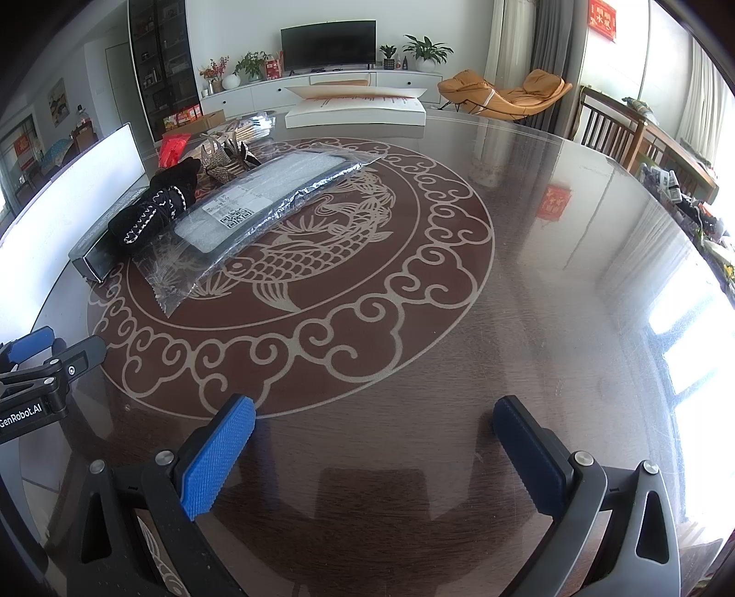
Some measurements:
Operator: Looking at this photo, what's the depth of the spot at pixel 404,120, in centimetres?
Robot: Approximately 33.2 centimetres.
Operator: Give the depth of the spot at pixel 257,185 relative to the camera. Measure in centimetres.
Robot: Maybe 20.4 centimetres.
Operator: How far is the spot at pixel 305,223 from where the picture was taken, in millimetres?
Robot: 189 millimetres, roughly.
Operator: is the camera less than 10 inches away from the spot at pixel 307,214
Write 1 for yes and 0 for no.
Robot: 1
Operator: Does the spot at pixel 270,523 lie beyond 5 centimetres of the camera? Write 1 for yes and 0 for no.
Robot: 1
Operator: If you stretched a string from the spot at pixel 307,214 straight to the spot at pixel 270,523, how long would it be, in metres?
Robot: It's about 0.192 metres.
